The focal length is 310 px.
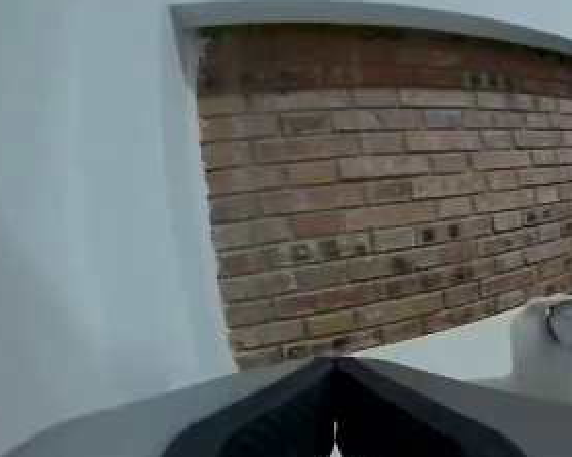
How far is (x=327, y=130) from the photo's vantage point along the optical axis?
26.73 inches

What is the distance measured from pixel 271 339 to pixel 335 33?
0.74 metres

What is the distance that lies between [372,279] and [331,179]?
258 mm

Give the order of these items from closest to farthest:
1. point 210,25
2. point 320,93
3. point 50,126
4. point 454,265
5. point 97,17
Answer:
1. point 50,126
2. point 97,17
3. point 210,25
4. point 320,93
5. point 454,265

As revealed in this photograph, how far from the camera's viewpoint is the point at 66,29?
0.40 m

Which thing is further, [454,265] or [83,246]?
[454,265]

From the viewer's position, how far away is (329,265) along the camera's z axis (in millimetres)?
701

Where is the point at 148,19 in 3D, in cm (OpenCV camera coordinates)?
(-23.7, -33.8, 43.6)

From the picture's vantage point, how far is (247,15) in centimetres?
55.3

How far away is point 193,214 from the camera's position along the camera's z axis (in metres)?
0.60

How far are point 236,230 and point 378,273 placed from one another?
0.34 meters

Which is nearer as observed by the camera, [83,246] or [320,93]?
[83,246]

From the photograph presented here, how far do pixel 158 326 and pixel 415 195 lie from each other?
61.4 centimetres

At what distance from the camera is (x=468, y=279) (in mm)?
739

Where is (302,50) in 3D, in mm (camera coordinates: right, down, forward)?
(30, -418, 659)

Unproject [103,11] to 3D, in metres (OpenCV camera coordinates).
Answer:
(-0.321, -0.357, 0.425)

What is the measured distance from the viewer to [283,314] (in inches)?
27.54

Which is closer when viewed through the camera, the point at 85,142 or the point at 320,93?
the point at 85,142

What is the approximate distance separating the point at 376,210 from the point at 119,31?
2.051ft

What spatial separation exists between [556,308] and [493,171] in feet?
2.45

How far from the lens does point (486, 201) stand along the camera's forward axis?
2.393 feet

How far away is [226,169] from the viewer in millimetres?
666

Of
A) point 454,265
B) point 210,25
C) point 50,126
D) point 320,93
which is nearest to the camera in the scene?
point 50,126
